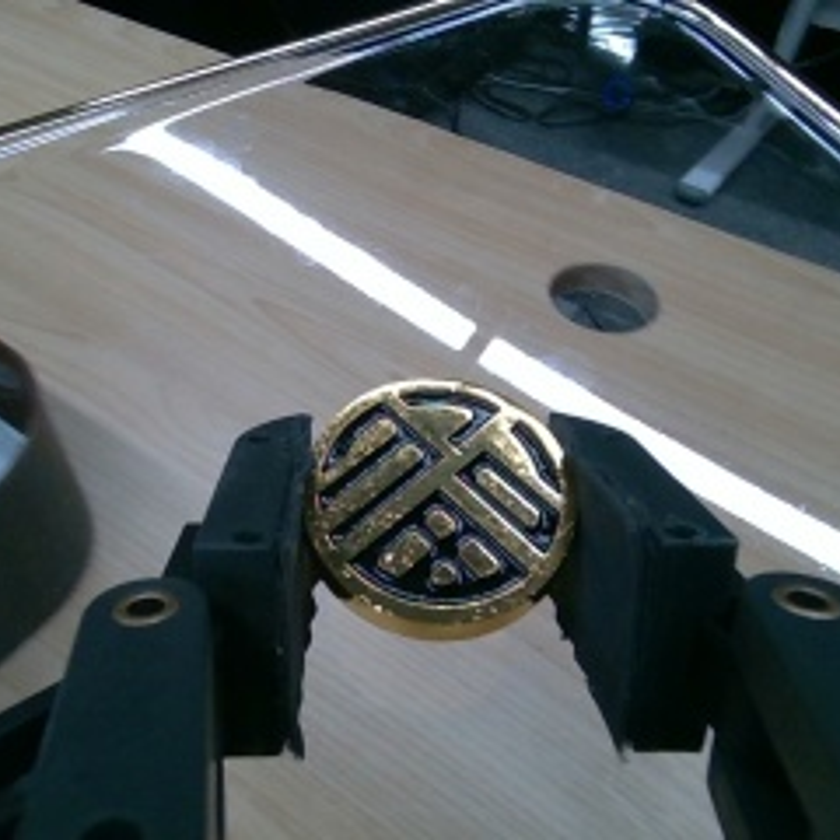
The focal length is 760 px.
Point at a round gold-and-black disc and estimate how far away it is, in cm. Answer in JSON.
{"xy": [439, 495], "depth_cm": 9.1}
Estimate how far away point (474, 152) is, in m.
0.431
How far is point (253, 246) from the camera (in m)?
0.368
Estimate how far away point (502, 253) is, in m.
0.368
